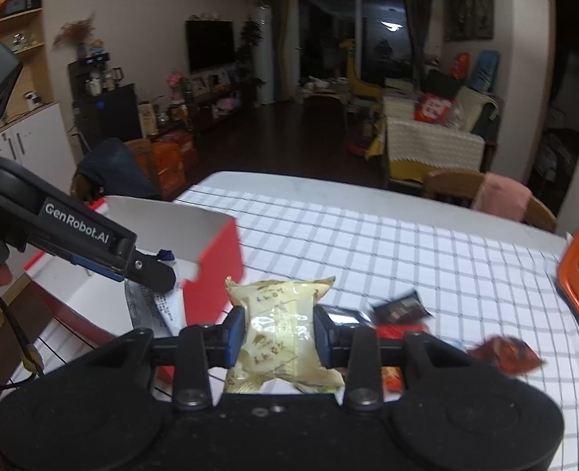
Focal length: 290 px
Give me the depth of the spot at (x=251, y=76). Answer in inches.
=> about 169.2 in
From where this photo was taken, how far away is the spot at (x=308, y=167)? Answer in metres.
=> about 2.523 m
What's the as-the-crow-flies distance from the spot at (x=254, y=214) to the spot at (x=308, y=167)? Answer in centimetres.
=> about 202.4 cm
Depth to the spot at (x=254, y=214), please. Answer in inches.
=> about 23.3 in
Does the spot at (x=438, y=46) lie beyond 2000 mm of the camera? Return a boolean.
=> true
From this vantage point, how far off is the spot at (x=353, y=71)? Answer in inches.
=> about 165.5 in
